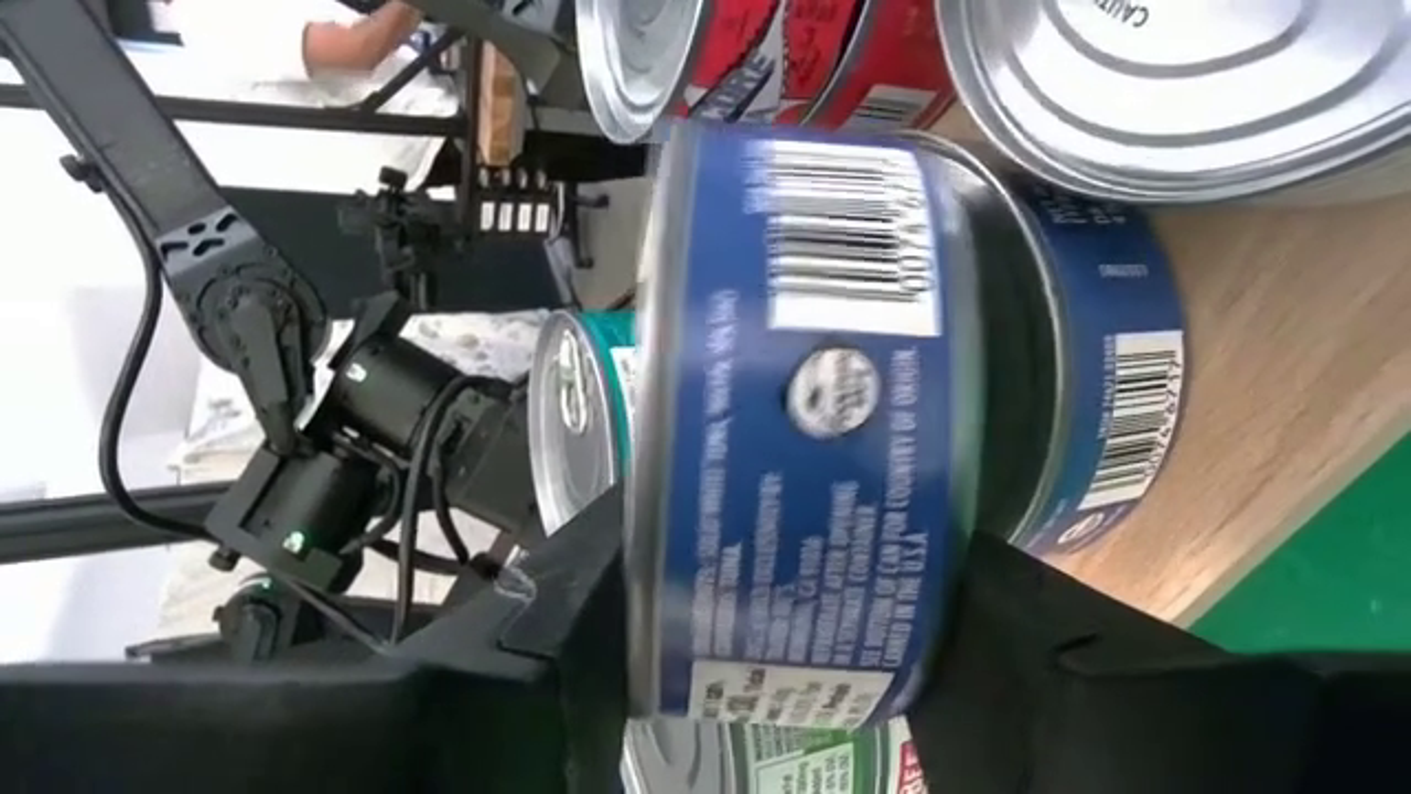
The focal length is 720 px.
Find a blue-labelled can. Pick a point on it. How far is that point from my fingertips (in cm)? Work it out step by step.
Where the fingertips would meet: at (770, 513), depth: about 10.9 cm
Blue-labelled can: at (796, 442), depth: about 6.8 cm
Forward = object depth - fingertip depth = 6.8 - 10.9 = -4.1 cm
Right of the fingertips: about -0.1 cm
Down from the fingertips: about -1.4 cm
Straight-line distance = sqrt(forward^2 + right^2 + down^2) = sqrt((-4.1)^2 + (-0.1)^2 + (-1.4)^2) = 4.3 cm
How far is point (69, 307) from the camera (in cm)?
328.3
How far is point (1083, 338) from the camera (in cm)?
10.2
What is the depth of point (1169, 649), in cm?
5.8
